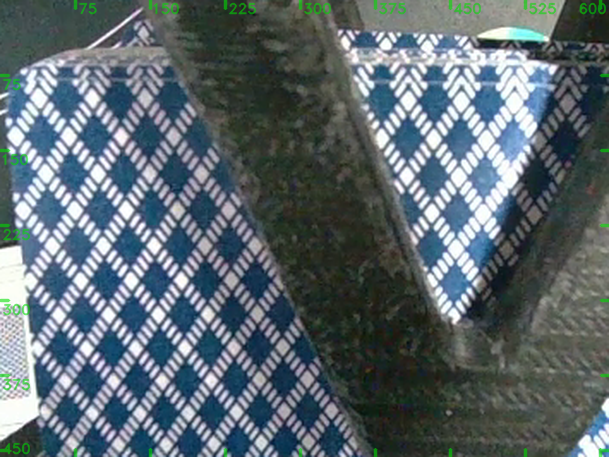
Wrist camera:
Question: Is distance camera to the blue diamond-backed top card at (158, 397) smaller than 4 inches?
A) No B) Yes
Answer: B)

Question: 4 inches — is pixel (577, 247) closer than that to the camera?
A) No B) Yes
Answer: B)

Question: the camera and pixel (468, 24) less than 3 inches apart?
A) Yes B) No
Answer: B)

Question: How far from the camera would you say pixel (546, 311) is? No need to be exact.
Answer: 2 inches.

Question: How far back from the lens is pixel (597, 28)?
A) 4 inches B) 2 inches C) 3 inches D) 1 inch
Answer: C)

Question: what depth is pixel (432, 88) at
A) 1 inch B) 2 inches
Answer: B)

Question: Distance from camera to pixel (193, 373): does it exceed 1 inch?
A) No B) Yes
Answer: B)

